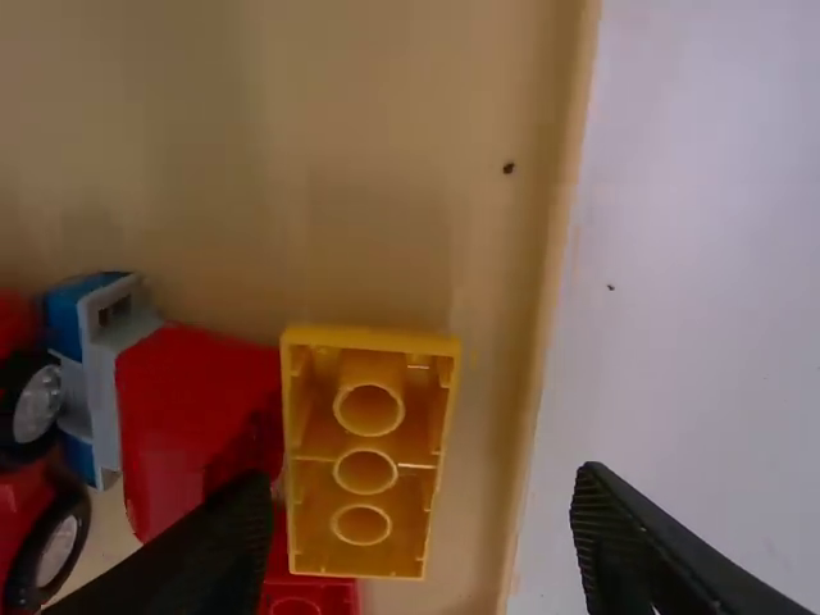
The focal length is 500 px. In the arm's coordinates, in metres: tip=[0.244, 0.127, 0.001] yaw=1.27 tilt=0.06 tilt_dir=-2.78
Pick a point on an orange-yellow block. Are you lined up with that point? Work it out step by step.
Orange-yellow block: at (365, 469)
Where the gripper would land: (425, 464)
Gap right in the picture: about -0.014 m
Gap up in the picture: about -0.003 m
Picture right, in the arm's axes = (cos(yaw), sin(yaw)) = (cos(1.27), sin(1.27)) = (0.296, 0.955)
Picture up, in the arm's axes = (-sin(yaw), cos(yaw)) = (-0.955, 0.296)
Move = gap right * picture right + gap up * picture up = -0.014 * (0.296, 0.955) + (-0.003) * (-0.955, 0.296) = (-0.001, -0.014) m
Goal = tip + move = (0.244, 0.127) + (-0.001, -0.014) = (0.243, 0.113) m
Length of the move = sqrt((-0.001)^2 + (-0.014)^2) = 0.014 m
Lined up (within 0.02 m)? 0.014 < 0.02, so yes
